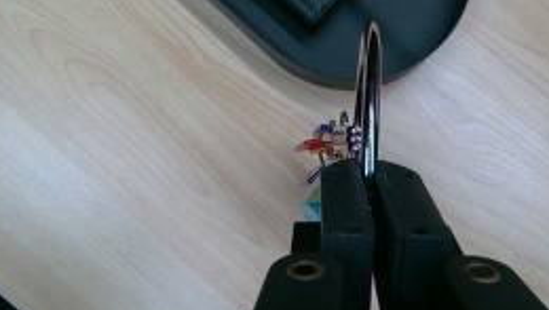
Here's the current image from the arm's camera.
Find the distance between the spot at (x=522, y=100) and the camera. 305 mm.
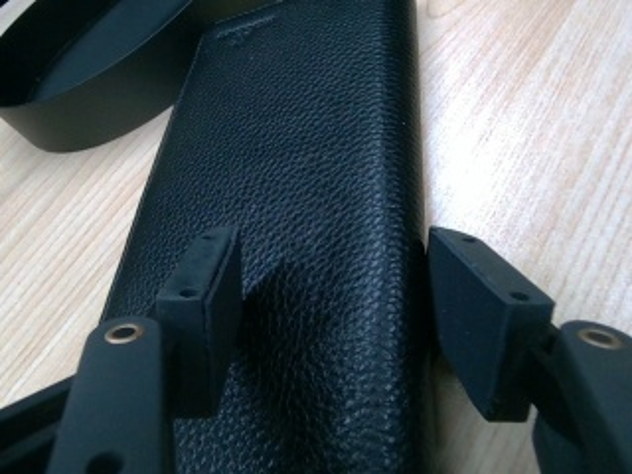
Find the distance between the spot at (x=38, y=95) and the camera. 258 mm.
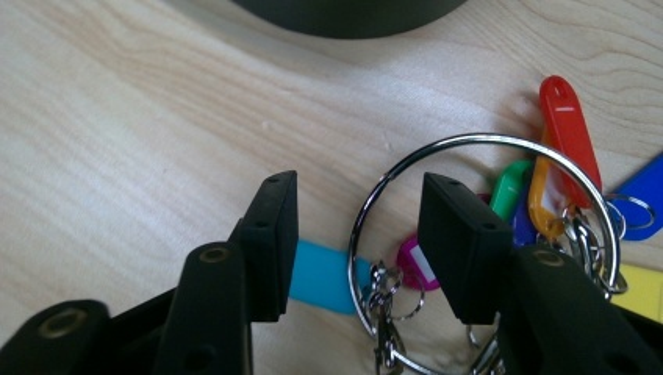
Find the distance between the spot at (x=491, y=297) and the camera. 74 mm.
